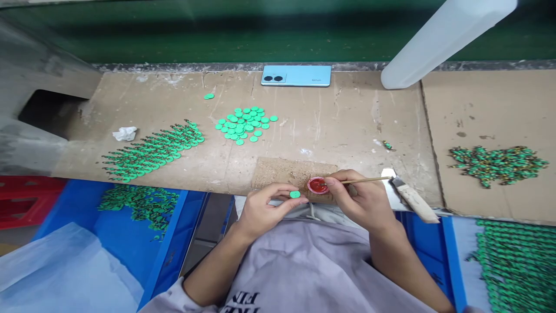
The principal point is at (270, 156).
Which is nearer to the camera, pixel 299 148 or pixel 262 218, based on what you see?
pixel 262 218

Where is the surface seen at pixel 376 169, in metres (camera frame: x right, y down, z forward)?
(0.207, 0.033, 0.270)

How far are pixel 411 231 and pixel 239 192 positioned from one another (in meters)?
0.559

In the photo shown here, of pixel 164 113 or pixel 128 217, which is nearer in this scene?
pixel 164 113

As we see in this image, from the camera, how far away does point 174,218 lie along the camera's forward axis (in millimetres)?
385

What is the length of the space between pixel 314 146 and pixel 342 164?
74 millimetres

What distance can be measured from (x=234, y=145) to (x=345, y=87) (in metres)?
0.310

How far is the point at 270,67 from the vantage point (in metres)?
0.339

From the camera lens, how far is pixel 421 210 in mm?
238

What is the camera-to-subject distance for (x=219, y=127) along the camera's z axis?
0.319m

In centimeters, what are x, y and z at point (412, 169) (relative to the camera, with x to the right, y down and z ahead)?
(27.2, 3.5, 26.5)

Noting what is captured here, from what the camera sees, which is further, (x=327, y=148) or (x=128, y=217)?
(x=128, y=217)

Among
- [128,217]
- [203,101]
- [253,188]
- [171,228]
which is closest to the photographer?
[253,188]

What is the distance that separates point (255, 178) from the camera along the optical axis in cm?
28.2

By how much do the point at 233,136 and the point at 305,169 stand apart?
18.2 centimetres

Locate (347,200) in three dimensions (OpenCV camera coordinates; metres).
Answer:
(0.105, 0.079, 0.189)

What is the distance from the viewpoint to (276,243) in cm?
30.5

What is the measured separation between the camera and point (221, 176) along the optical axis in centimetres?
29.5

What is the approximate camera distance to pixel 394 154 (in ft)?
0.900

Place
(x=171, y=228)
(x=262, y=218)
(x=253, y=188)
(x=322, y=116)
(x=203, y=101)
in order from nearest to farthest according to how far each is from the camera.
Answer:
(x=262, y=218) < (x=253, y=188) < (x=322, y=116) < (x=203, y=101) < (x=171, y=228)

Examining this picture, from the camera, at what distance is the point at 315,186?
266 mm

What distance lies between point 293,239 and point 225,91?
49.0 cm

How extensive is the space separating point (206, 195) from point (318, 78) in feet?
1.911
